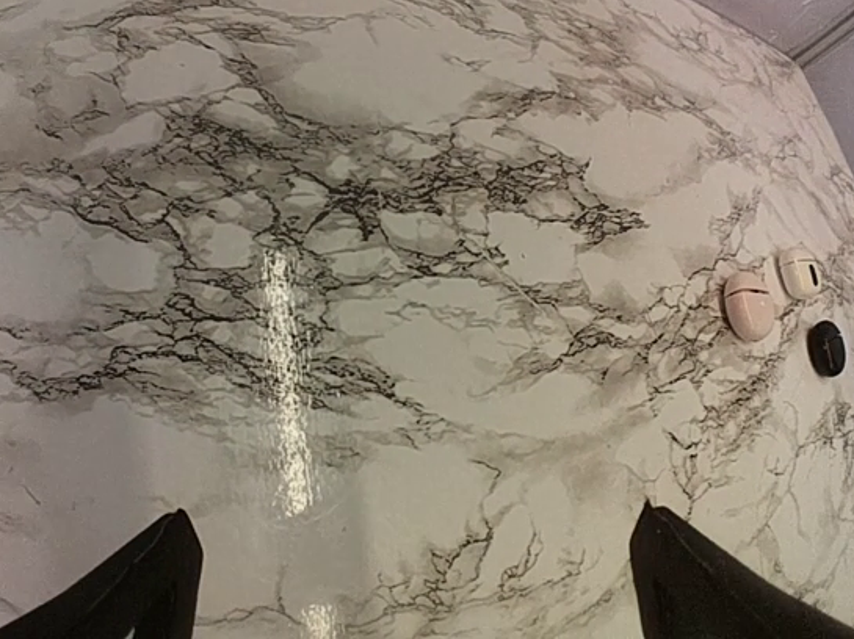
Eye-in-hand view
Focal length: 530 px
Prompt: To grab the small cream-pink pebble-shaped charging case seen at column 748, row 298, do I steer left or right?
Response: right

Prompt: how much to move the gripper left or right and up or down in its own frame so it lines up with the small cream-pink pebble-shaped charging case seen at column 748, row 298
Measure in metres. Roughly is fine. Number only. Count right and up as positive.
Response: 0.23, -0.06

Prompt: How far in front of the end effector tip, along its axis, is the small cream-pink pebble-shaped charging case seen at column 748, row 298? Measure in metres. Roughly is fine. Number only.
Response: 0.21

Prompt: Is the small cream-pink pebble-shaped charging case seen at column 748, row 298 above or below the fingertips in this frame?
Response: above

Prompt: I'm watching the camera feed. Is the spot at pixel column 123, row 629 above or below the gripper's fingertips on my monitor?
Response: below

